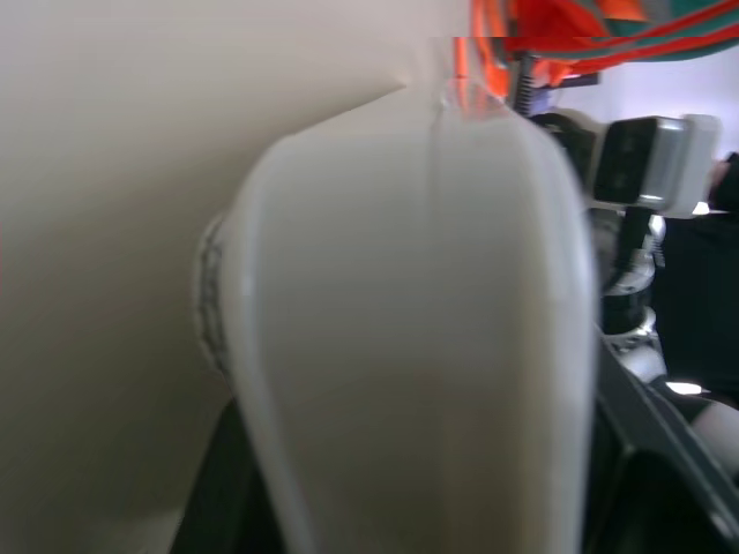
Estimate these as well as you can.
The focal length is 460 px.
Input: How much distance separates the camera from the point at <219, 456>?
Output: Its depth is about 6.5cm.
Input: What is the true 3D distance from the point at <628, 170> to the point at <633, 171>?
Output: Roughly 0.3cm.
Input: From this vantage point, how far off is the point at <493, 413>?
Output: That's 6.3cm.
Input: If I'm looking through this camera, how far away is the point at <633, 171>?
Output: Depth: 22.3cm.
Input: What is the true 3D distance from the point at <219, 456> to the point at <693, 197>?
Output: Approximately 24.6cm.
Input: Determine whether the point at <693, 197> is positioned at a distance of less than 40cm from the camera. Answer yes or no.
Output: Yes.
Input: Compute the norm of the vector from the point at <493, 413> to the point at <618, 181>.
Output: Around 21.1cm, point to point.
